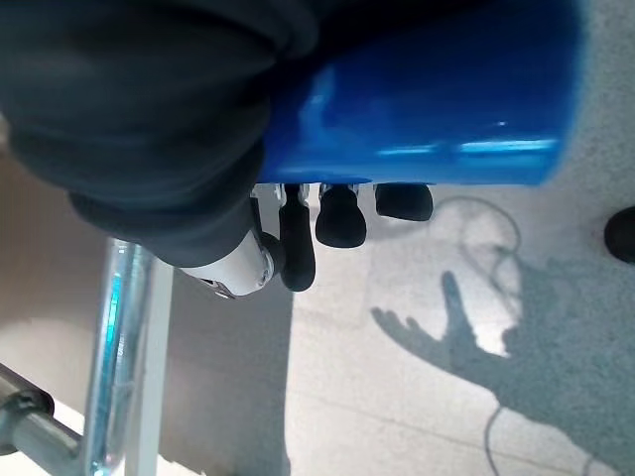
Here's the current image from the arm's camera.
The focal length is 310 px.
Input: Does the point at (317, 93) lie beyond 40mm of the camera? Return JSON.
Output: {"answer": true}
Input: Depth reading at the point at (358, 263)? [millimeters] Return JSON.
Output: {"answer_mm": 499}
Input: Is the point at (516, 204) more in the foreground than the point at (377, 287)? Return JSON.
Output: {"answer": true}
